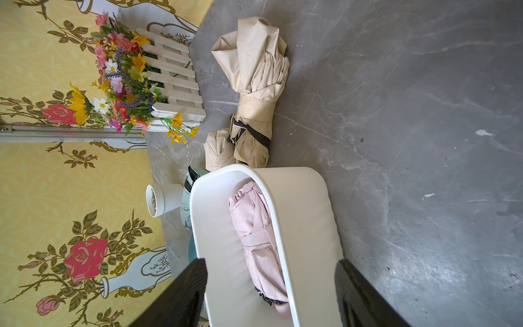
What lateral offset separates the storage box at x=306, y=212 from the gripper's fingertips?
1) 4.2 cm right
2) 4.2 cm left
1
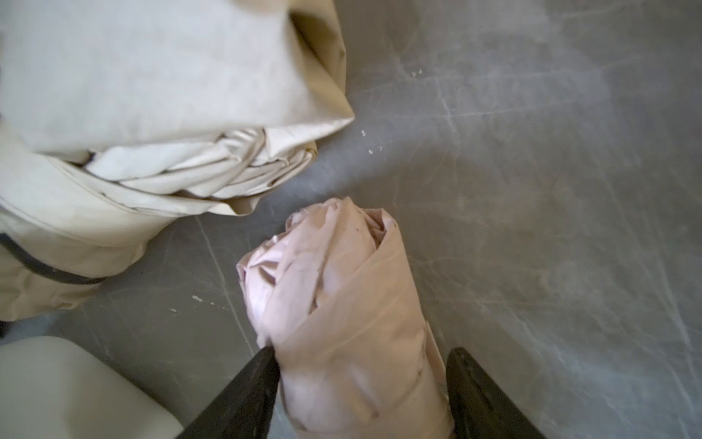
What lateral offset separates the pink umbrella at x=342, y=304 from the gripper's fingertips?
0.5 cm left
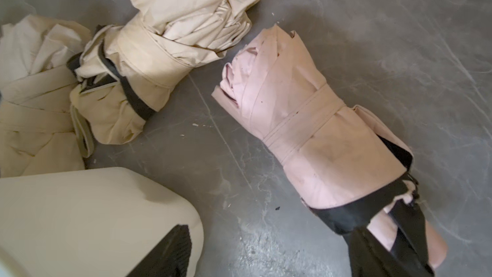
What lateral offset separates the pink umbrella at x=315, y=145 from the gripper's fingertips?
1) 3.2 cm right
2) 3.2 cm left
1
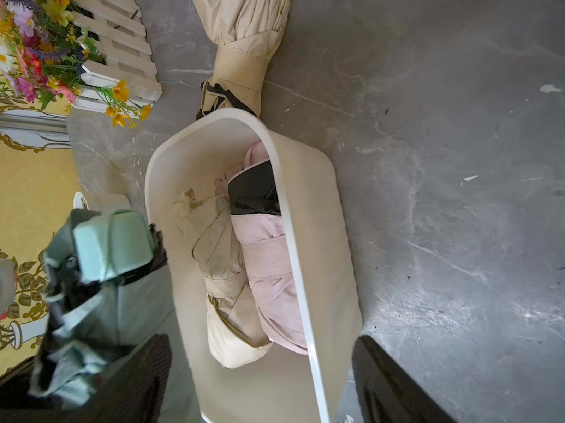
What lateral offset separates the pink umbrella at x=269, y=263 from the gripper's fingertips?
1.0 cm right
